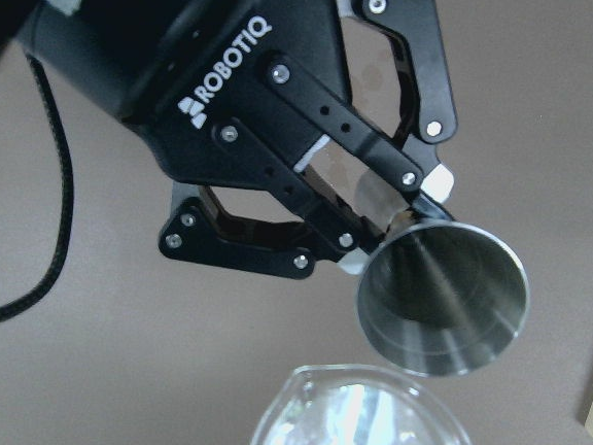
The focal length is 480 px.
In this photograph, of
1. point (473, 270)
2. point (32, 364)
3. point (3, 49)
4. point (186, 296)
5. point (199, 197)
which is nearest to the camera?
point (3, 49)

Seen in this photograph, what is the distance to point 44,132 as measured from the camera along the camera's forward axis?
17.06 inches

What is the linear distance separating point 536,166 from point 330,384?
0.765ft

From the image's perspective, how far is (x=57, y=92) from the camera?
1.402 feet

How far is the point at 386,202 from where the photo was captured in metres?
0.189

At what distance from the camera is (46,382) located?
0.455 metres

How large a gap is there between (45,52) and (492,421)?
1.269 feet

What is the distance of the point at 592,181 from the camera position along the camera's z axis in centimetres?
34.4

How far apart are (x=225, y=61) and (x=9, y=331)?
42.7 centimetres

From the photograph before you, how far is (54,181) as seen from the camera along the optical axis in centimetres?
43.6

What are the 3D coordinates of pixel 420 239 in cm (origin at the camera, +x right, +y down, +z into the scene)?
(4.8, 0.7, 18.3)

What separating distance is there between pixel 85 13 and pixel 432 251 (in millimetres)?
133

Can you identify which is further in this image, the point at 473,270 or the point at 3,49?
the point at 473,270

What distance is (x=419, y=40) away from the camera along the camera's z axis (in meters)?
0.147

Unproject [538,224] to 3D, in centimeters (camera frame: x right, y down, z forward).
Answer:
(18.2, 0.1, 35.4)

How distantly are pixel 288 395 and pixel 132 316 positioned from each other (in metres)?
0.156

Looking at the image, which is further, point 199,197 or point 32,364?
point 32,364

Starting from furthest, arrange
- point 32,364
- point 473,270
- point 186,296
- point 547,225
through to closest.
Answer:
point 32,364
point 186,296
point 547,225
point 473,270

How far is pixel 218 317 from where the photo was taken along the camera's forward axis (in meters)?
0.414

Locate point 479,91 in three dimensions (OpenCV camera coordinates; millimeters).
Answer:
(137, -99, 355)

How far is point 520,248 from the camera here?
1.175 ft

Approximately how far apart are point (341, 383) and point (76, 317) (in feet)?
0.817

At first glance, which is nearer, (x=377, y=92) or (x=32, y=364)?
(x=377, y=92)
